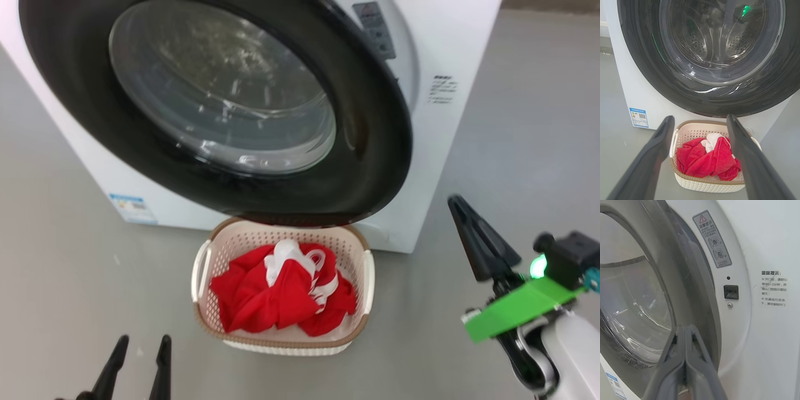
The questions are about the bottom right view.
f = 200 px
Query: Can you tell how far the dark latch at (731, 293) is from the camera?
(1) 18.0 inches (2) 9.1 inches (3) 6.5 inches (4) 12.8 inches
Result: (4) 12.8 inches
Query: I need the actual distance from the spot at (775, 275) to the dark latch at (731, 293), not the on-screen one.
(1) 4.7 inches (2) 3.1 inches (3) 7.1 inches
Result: (2) 3.1 inches
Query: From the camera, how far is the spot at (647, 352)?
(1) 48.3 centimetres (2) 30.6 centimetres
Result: (1) 48.3 centimetres
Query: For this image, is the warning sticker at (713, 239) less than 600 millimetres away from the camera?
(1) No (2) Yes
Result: (2) Yes
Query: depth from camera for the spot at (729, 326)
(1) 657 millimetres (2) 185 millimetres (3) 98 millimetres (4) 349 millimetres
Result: (4) 349 millimetres
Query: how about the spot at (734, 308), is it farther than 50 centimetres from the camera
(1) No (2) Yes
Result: (1) No
